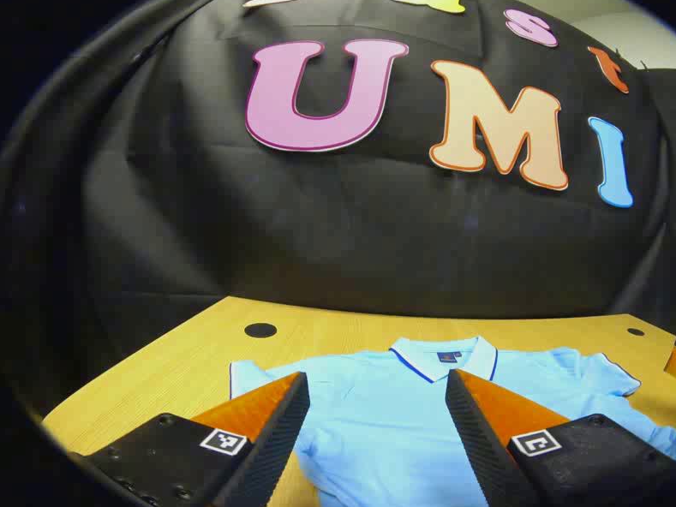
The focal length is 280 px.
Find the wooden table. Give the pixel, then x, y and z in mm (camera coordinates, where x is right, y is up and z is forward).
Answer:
(176, 367), at (-206, -153, 269)

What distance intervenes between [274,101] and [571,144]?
0.67 metres

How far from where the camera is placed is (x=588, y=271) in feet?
1.46

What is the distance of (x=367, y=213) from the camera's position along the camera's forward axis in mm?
496

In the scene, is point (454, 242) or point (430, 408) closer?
point (430, 408)

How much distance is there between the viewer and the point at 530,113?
0.42 metres

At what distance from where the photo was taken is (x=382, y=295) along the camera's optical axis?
530 millimetres

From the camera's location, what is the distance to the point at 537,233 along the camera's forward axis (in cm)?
46.0

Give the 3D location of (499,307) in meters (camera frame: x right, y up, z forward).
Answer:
(0.344, -0.131, 0.506)

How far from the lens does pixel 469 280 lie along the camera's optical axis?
0.50 metres

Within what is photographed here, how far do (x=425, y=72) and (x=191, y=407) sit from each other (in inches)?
28.18

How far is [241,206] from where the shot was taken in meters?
0.51

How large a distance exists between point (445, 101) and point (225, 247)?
21.75 inches

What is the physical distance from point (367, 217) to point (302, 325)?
0.25m

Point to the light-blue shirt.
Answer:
[390,436]

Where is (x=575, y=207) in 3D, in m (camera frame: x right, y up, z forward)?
(0.525, 0.128, 0.438)

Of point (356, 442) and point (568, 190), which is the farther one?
point (568, 190)

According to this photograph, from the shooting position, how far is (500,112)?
430 mm
